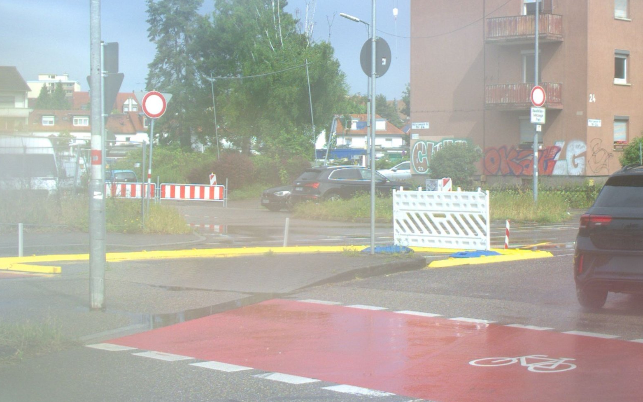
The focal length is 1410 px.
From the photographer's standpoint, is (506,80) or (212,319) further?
(506,80)

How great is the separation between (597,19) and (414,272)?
40.7 m

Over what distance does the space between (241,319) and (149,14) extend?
710 inches

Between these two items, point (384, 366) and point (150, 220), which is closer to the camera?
point (384, 366)

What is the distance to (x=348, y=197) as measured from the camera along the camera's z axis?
43510mm

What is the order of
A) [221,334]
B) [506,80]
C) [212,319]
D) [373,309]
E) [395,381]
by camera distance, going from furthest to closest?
1. [506,80]
2. [373,309]
3. [212,319]
4. [221,334]
5. [395,381]

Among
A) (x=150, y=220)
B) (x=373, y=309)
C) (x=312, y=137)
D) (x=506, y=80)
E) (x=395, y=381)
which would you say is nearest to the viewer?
(x=395, y=381)

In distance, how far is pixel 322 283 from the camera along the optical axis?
16976 mm

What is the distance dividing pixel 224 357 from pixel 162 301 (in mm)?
4451

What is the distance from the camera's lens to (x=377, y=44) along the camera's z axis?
808 inches

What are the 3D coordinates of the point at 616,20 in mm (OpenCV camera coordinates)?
(12282, -7480, 58730)

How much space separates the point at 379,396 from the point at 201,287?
804cm

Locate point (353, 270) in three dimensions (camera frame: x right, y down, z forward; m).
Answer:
(0.41, 0.88, 18.01)

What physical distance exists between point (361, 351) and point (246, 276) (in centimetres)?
642

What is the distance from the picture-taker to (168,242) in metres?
26.8

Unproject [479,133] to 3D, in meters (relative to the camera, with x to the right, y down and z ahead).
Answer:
(6.97, -2.95, 62.13)

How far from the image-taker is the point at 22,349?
1090 cm

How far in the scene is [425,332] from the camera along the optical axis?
12.8 meters

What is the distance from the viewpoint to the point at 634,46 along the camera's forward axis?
59.7 metres

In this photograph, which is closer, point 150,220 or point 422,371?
point 422,371

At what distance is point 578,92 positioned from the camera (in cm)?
5849

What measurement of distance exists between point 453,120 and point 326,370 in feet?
174

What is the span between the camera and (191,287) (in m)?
17.3
